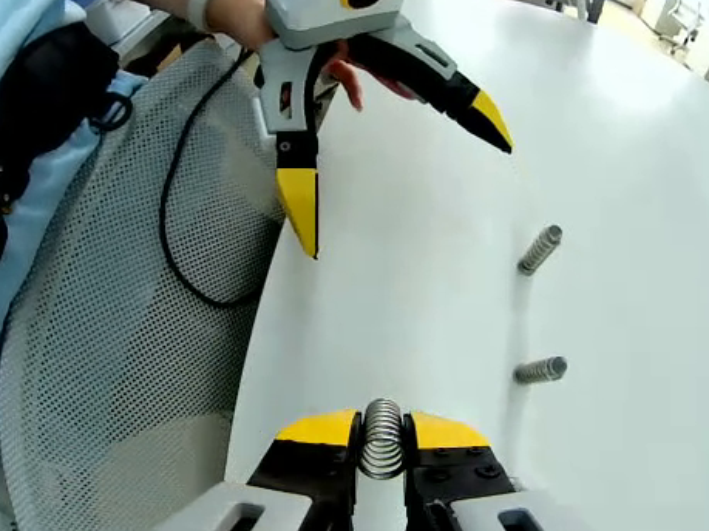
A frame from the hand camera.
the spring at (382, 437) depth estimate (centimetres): 9.3
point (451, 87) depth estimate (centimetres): 18.7
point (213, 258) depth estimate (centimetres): 25.2
